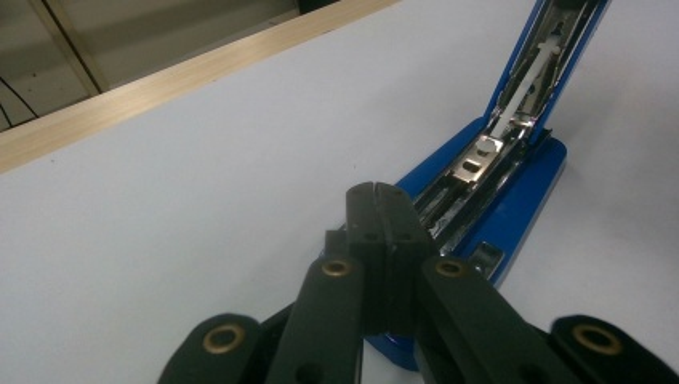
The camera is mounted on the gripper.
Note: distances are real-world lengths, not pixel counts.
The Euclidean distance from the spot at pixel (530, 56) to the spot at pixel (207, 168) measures 6.4 inches.
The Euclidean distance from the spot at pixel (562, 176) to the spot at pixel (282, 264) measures 5.5 inches.
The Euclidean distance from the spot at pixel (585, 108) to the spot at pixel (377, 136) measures 5.0 inches.
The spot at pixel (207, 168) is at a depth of 7.3 inches.
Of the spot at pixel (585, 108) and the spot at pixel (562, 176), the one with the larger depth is the spot at pixel (585, 108).
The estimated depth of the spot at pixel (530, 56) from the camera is 5.6 inches.
